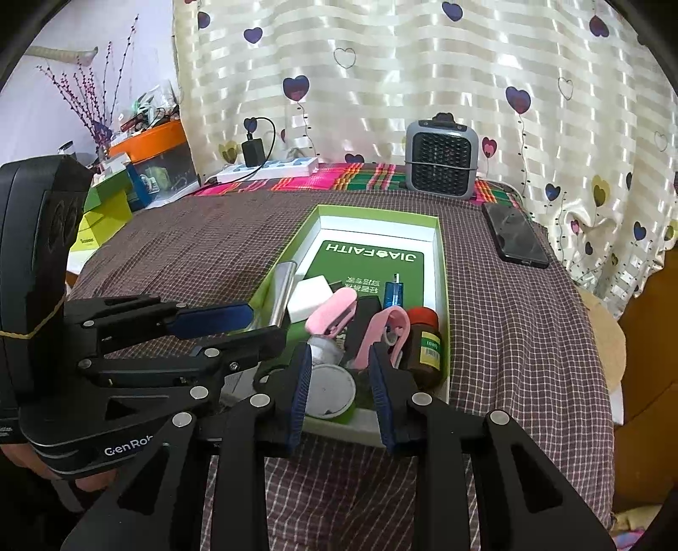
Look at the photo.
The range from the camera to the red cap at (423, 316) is 0.17 m.
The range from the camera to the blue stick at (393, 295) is 0.20 m.
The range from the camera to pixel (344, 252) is 0.29 m.
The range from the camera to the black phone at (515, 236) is 0.29 m.
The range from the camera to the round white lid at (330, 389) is 0.14 m.
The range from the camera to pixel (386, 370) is 0.10 m.
